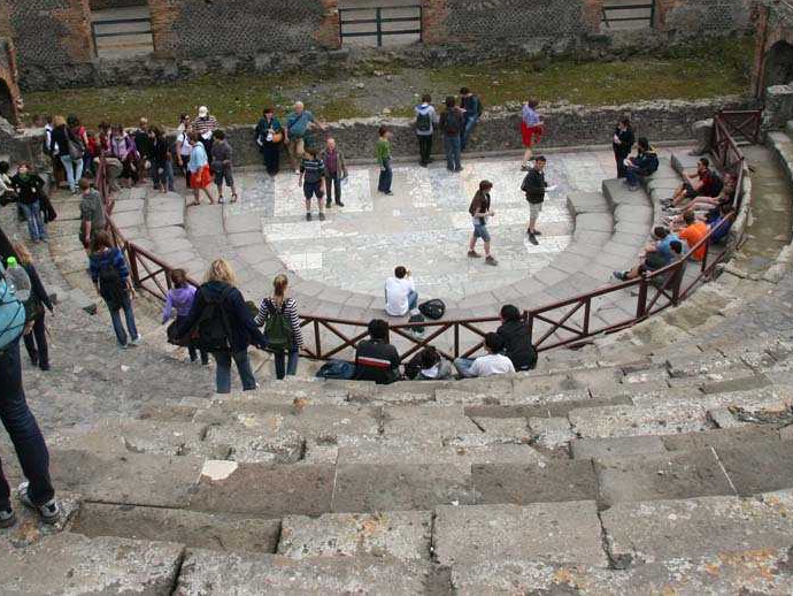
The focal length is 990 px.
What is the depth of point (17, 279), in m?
4.174
